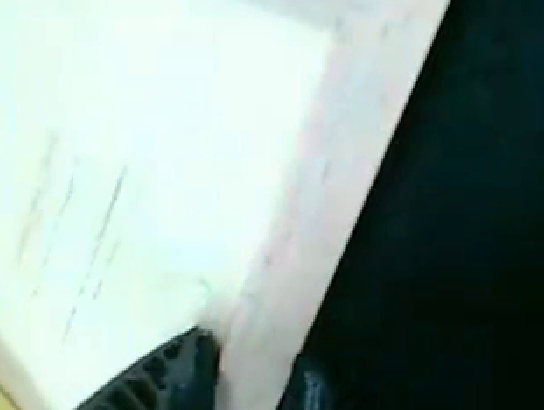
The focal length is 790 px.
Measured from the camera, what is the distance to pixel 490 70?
102 millimetres

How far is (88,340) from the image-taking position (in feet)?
0.41

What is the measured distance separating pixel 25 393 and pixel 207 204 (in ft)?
0.15

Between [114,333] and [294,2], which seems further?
[114,333]

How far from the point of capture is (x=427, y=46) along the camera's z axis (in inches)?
3.97

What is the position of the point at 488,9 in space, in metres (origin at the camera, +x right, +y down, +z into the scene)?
(0.027, -0.024, 0.099)

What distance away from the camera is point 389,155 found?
0.353ft

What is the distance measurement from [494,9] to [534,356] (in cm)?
5.3

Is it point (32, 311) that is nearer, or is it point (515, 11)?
point (515, 11)

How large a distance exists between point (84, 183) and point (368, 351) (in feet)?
0.16

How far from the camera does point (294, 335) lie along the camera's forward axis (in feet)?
0.40

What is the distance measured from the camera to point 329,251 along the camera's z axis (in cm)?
11.4

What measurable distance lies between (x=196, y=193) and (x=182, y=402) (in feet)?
0.10

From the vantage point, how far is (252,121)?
0.11 m

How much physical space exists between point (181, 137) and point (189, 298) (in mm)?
26

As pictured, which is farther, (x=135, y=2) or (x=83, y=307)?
(x=83, y=307)

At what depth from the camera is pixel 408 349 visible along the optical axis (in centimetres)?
12.1

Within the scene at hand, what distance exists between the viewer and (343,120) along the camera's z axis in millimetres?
106

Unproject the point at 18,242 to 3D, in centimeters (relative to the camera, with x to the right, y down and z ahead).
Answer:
(-3.8, 0.6, 11.9)

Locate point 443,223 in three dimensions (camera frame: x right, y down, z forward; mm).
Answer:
(24, 3, 111)
